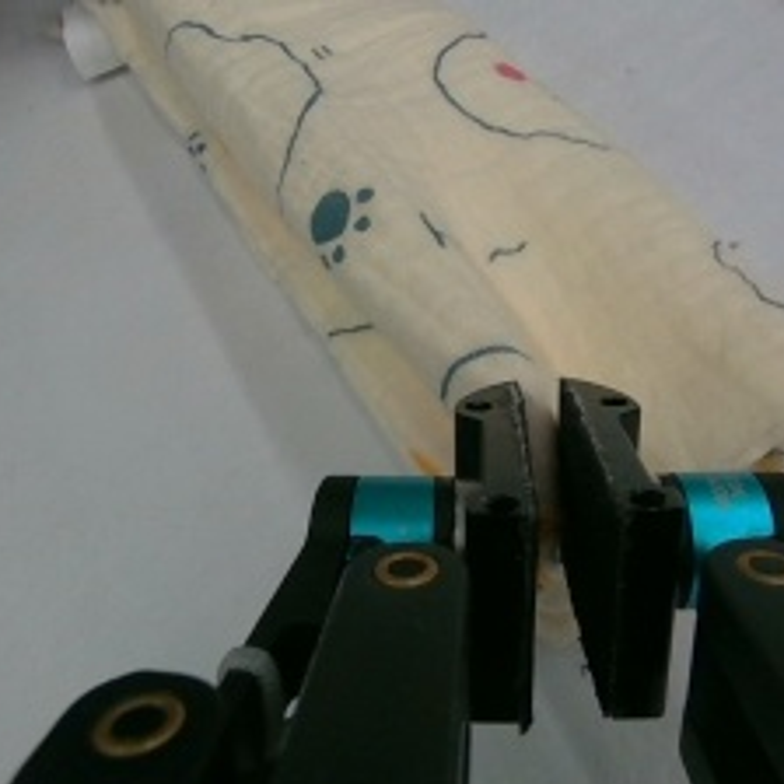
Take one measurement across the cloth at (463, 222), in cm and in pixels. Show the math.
True span ≈ 7.6 cm
Opposite edges: (337, 358), (569, 110)
Apparent span = √((569 - 337)² + (358 - 110)²) = 340 px
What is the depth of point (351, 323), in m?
0.16
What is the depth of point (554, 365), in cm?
13.0
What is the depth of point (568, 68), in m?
0.20
